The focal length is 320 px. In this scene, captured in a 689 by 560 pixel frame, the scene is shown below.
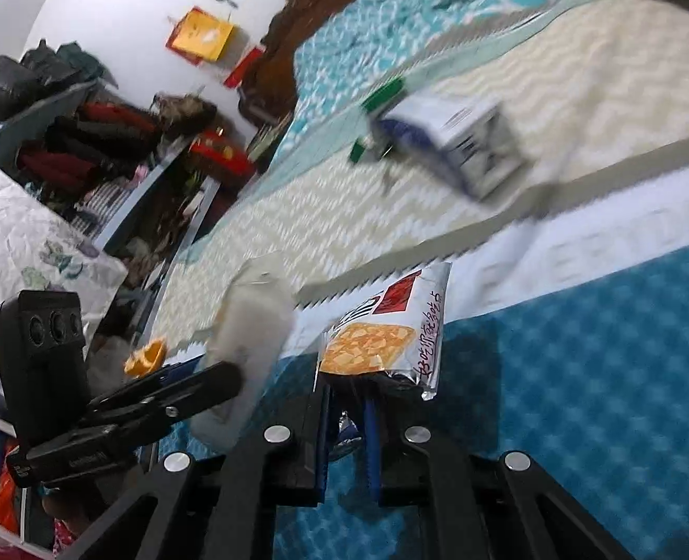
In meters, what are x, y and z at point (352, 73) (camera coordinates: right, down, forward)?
(0.025, -0.658, 0.879)

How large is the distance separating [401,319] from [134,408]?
0.13 meters

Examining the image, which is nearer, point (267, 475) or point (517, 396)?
point (267, 475)

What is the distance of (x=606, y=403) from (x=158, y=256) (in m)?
1.67

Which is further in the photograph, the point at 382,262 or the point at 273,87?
the point at 273,87

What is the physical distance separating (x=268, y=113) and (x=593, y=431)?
2398mm

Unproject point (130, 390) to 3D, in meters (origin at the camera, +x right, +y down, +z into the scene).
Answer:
(-0.149, 0.074, 0.178)

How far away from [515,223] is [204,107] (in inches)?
91.12

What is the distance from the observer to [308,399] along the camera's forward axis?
0.310 feet

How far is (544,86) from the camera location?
0.621ft

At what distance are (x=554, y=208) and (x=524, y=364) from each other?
0.266 ft

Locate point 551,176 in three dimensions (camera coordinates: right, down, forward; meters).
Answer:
(0.113, -0.058, 0.144)

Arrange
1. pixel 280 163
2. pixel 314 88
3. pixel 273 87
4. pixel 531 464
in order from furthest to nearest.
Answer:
pixel 273 87 → pixel 314 88 → pixel 280 163 → pixel 531 464

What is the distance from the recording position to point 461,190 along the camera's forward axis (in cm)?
19.4

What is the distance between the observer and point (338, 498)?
0.429 feet

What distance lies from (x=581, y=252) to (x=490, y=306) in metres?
0.05

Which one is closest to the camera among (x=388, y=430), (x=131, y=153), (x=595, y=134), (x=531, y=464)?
(x=531, y=464)

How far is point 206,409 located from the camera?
0.14 m

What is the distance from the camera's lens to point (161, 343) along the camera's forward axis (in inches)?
21.79

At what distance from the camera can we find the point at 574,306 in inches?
4.11

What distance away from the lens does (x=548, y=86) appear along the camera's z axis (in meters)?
0.19

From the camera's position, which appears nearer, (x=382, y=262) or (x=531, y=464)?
(x=531, y=464)

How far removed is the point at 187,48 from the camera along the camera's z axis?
160.5cm
